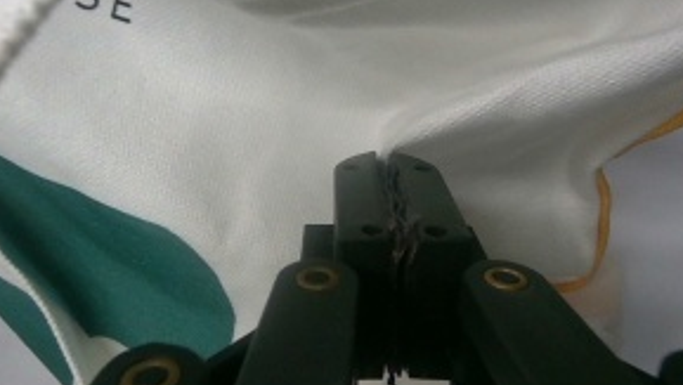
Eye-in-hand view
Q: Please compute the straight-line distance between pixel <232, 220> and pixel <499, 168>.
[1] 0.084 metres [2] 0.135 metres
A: [1] 0.084 metres
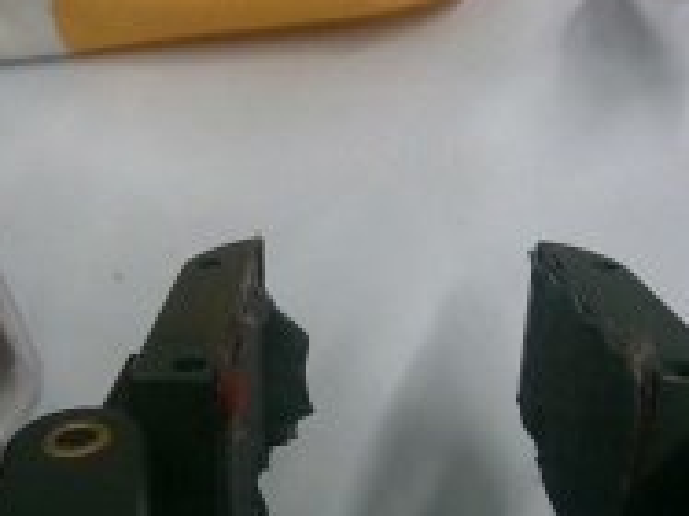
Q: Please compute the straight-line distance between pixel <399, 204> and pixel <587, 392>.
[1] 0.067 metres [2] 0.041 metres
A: [1] 0.067 metres
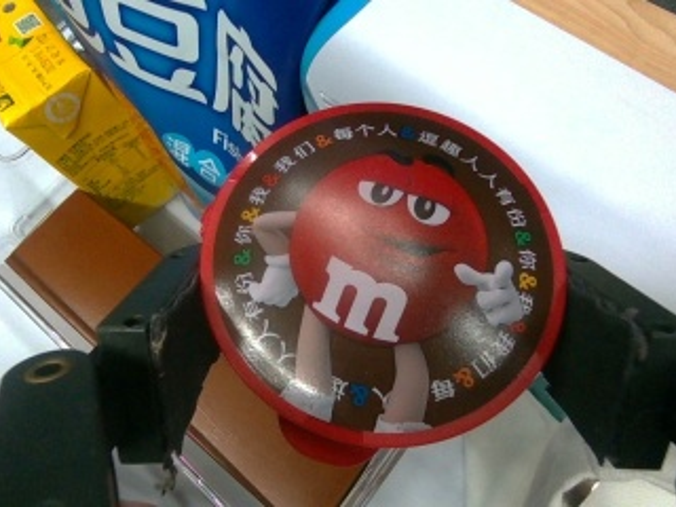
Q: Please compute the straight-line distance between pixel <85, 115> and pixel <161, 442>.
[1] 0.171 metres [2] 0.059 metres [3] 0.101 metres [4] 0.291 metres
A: [1] 0.171 metres
